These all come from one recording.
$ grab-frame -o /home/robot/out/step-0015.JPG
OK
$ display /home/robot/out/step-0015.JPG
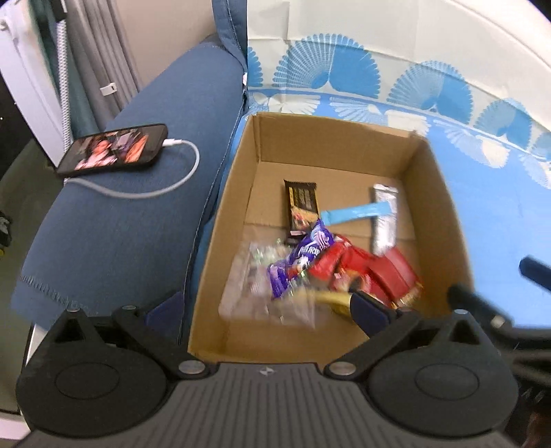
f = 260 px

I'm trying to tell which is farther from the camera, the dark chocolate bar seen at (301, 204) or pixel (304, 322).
The dark chocolate bar seen at (301, 204) is further.
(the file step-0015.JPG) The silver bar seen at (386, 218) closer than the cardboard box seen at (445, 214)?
Nope
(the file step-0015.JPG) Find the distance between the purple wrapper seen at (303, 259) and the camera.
Maybe 30.2 centimetres.
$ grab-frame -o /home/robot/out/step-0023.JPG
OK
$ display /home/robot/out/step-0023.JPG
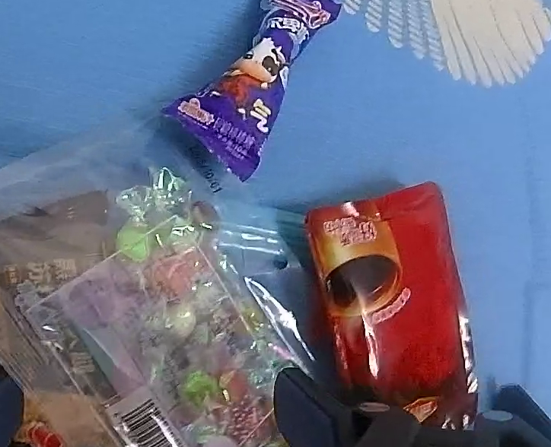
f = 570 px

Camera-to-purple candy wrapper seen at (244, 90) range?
Approximately 20.7 centimetres.
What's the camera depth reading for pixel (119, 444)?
16.0 centimetres from the camera.
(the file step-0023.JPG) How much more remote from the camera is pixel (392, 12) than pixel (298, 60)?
About 4.4 centimetres.
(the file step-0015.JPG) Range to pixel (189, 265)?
It's about 32.4 centimetres away.
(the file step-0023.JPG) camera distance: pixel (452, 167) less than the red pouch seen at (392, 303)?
Nope
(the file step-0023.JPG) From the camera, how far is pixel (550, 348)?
29.3 centimetres, roughly.
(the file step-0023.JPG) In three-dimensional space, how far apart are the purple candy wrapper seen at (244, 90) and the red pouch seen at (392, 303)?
The distance is about 10.1 centimetres.
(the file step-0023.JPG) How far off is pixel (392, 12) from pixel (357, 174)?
approx 11.2 centimetres
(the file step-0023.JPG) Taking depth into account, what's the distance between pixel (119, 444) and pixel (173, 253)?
6.6 centimetres
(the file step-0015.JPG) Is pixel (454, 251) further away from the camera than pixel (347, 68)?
Nope
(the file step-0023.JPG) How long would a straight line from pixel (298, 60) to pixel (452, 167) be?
roughly 9.9 centimetres
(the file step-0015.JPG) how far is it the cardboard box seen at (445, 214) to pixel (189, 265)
Around 34.6 centimetres, point to point.
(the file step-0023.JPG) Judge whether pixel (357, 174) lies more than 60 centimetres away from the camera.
Nope
